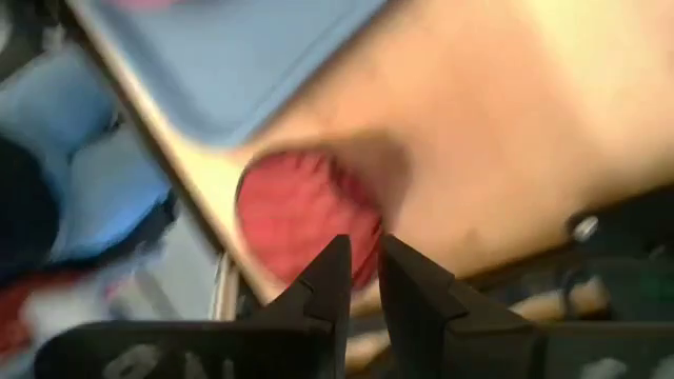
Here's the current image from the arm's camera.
[request] How far away does point [563, 95] sit from the point where this was shot? Reply in plain English.
[reply] From the viewpoint of this photo, point [563, 95] is 200 millimetres away.
[request] Point [570, 136] and point [648, 42]: which of them is farther from the lens? Reply in plain English.
[reply] In this photo, of point [570, 136] and point [648, 42], the more distant one is point [570, 136].
[request] Which of these is closer to the viewer: point [599, 46] or point [478, 281]? Reply in plain English.
[reply] Of point [599, 46] and point [478, 281], nearest the camera position is point [599, 46].
[request] Camera distance of point [85, 30]? Reply in plain English.
[reply] Relative to the camera, point [85, 30] sits at a depth of 317 millimetres.
[request] Estimate how far from the lens point [468, 278] is. Reply in plain English.
[reply] In camera coordinates, point [468, 278] has a depth of 261 millimetres.
[request] Distance from point [599, 46] to point [85, 30]? Reply in plain English.
[reply] The distance from point [85, 30] to point [599, 46] is 415 millimetres.
